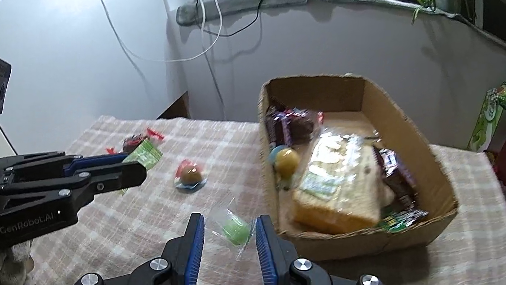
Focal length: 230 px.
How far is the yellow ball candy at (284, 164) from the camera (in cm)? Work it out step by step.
Physical size ≈ 2.9 cm
Edge pixels: (279, 174), (293, 149)
Size in pixels = √((293 − 279)² + (174 − 149)²) = 29 px
Distance from the camera = focal length × physical size / size in pixels = 230 × 2.9 / 29 = 23.0 cm
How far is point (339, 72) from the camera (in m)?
0.568
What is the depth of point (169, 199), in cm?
25.8
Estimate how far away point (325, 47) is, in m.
0.541
